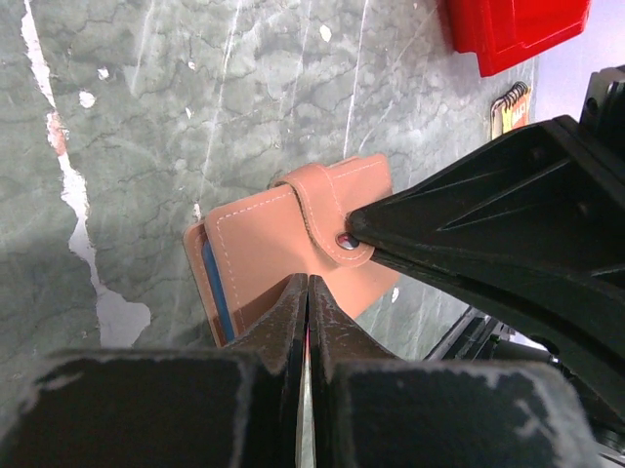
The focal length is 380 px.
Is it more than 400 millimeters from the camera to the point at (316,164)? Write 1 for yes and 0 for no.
0
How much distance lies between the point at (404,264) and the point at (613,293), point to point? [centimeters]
about 7 centimeters
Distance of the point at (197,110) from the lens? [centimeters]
about 13 centimeters
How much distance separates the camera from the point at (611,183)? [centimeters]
about 11 centimeters
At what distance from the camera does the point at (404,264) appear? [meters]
about 0.15 meters
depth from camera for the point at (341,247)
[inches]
about 6 inches
